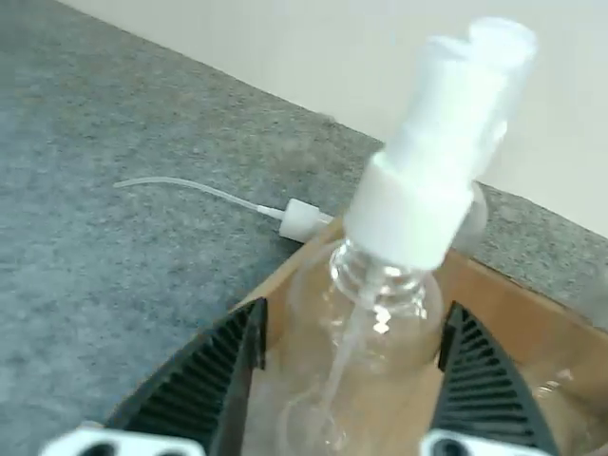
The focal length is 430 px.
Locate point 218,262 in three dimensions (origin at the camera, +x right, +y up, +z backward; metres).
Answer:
(-0.051, -0.018, -0.228)

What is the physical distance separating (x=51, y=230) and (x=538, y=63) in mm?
303

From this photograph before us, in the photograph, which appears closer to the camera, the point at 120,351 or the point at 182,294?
the point at 120,351

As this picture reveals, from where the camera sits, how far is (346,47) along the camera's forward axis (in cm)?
33.3

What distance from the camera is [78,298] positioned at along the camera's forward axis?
19.8cm

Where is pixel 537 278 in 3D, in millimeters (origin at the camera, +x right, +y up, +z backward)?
(133, -30, -257)

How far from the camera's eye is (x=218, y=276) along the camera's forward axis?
8.70 inches

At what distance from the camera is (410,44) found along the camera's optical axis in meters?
0.307

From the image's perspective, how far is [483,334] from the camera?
108mm

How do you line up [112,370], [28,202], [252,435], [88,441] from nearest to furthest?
[88,441]
[252,435]
[112,370]
[28,202]

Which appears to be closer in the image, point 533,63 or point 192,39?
point 533,63

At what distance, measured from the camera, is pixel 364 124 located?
357 millimetres

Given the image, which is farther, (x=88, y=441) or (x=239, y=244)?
(x=239, y=244)

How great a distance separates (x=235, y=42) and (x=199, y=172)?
164 millimetres

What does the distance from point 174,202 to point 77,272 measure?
68mm

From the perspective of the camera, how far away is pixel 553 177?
30.2 centimetres

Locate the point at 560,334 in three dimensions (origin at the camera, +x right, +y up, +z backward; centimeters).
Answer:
(10.8, -4.7, -18.9)

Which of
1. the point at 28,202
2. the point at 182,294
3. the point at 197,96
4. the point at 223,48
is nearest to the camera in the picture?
the point at 182,294

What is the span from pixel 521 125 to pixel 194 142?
9.03 inches

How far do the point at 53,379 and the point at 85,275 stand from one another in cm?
5.5

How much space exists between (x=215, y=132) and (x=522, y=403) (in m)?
0.286

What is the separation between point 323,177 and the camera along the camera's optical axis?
0.994ft

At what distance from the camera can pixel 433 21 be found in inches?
11.51
